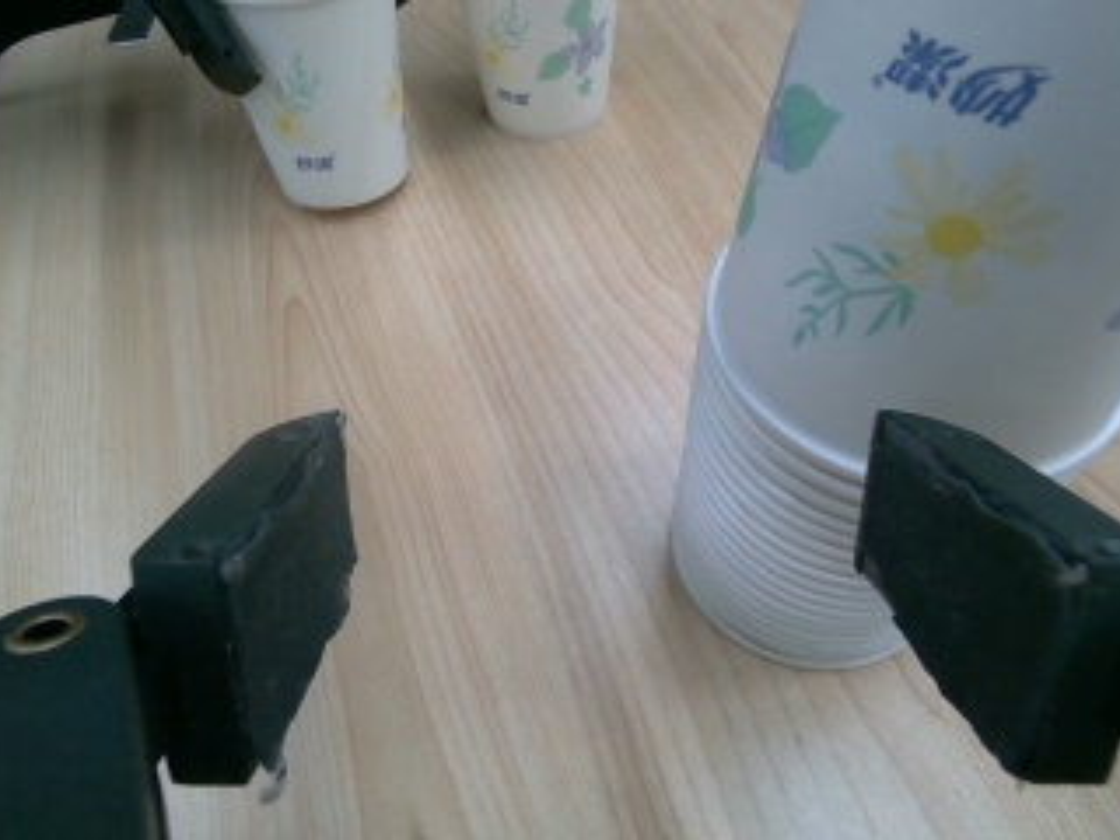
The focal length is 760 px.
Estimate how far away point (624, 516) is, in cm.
22.2
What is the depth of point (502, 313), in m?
0.270
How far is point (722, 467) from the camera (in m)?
0.159
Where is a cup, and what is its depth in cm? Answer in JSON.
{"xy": [320, 106], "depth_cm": 26.3}
